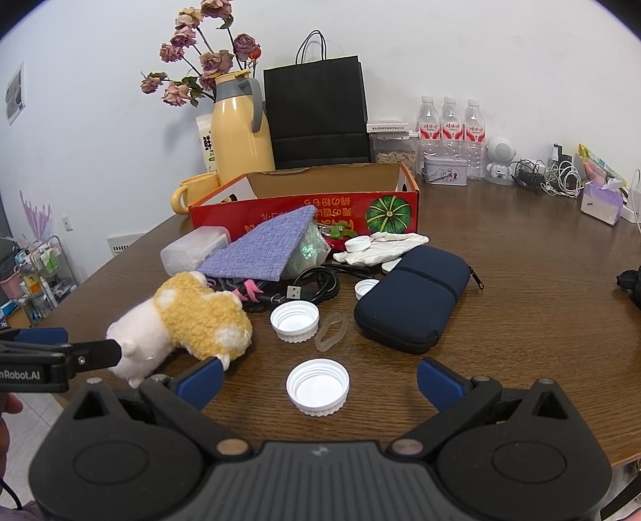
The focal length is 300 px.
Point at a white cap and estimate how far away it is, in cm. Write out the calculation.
Location: (317, 384)
Edges: (286, 387), (349, 387)
Span in the image = 349 - 286 = 63 px
True span: about 4.1 cm
Depth = focal length * true span / span in the image = 300 * 4.1 / 63 = 19.5 cm
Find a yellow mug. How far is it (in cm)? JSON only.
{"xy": [196, 187], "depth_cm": 62.0}
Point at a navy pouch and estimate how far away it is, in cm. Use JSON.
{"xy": [406, 311], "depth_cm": 22.6}
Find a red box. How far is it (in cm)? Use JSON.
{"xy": [370, 196], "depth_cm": 35.9}
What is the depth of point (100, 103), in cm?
80.1
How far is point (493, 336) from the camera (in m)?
0.226
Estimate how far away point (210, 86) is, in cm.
64.3
